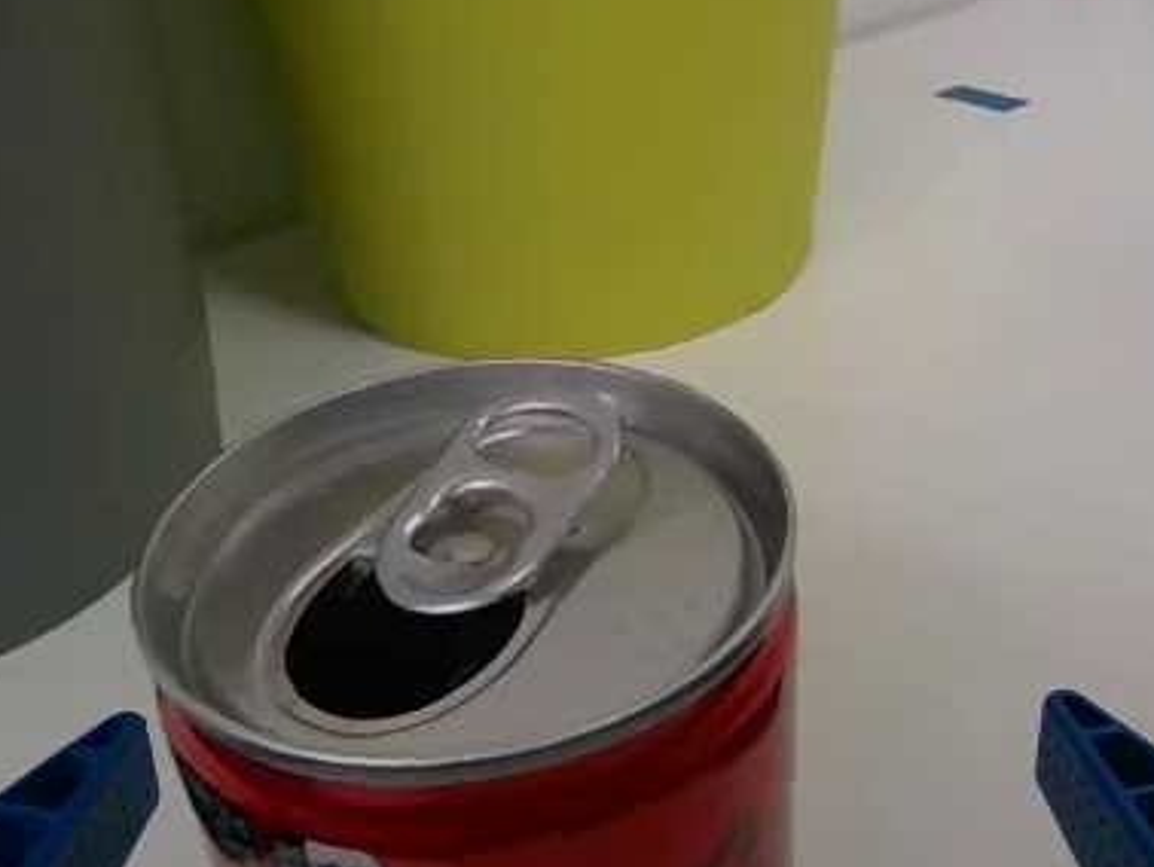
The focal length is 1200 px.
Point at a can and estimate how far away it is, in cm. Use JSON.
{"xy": [493, 850], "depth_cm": 7.9}
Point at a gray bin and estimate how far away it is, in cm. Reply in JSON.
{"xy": [4, 53], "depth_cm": 20.8}
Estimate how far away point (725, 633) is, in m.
0.086
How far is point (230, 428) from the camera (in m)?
0.323
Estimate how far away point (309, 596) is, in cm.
9.5
